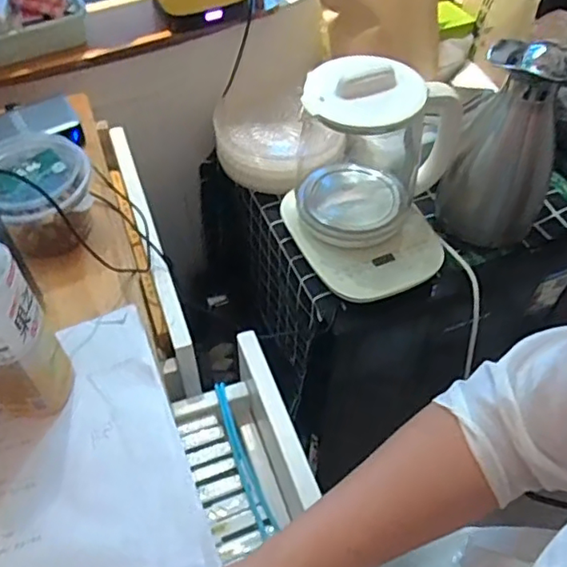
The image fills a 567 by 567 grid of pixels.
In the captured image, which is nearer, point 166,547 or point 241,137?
point 166,547

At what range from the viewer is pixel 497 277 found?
86.2 cm

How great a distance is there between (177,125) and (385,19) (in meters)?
0.352

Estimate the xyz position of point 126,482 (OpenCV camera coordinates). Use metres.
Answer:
(-0.124, 0.157, 0.450)

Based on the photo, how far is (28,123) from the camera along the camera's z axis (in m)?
0.673

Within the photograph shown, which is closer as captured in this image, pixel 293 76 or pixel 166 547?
pixel 166 547

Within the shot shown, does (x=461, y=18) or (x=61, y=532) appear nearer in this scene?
(x=61, y=532)

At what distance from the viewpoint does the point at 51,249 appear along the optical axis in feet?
1.935

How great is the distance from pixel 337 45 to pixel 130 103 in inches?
12.42

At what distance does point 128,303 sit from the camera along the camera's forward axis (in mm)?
559

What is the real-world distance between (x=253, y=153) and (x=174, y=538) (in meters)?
0.568

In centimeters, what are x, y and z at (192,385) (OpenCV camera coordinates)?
(-10.3, 11.6, 64.9)

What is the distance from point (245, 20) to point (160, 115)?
0.644 ft

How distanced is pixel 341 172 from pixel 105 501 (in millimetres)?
536

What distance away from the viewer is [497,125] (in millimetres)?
746

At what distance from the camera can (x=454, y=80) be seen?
91.7 centimetres

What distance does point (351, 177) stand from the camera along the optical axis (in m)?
0.809

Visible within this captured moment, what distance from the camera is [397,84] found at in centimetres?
66.4

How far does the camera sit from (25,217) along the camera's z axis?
0.554m

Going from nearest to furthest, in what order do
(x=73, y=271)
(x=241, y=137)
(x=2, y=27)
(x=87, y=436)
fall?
(x=87, y=436), (x=73, y=271), (x=2, y=27), (x=241, y=137)

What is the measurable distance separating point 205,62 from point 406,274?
417 millimetres

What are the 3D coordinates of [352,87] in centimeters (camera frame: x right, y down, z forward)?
(7.4, -21.1, 64.9)

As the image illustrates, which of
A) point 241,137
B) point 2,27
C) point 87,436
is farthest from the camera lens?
point 241,137
